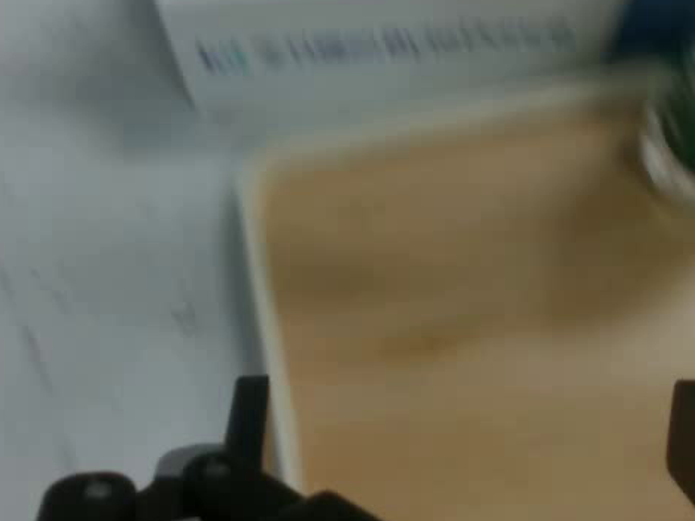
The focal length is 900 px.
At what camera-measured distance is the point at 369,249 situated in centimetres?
38.0

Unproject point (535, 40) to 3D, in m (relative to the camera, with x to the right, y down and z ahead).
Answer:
(0.076, -0.089, 0.367)

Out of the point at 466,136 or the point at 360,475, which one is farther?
the point at 466,136

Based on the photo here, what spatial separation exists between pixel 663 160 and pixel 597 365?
85mm

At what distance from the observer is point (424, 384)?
360 millimetres

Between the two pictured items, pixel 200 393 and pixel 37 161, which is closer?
pixel 200 393

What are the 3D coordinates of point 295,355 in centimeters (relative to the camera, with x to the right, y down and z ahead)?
(-2.1, 3.8, 36.4)

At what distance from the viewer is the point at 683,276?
1.222 feet

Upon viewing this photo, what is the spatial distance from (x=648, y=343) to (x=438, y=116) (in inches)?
5.01

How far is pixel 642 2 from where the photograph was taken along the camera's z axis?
351mm

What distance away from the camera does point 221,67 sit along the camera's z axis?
363 millimetres

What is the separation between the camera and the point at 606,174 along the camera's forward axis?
38.8cm

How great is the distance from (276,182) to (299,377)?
84 millimetres

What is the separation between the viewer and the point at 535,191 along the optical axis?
38.7 centimetres

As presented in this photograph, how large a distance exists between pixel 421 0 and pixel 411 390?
151 mm

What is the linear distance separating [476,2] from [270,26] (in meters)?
0.079

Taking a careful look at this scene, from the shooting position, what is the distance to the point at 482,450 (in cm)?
35.1

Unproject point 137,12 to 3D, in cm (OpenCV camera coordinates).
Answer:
(-10.0, -11.9, 42.7)

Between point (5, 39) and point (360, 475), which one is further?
point (5, 39)

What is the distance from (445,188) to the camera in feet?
1.277

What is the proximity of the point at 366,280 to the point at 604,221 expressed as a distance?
0.103 metres
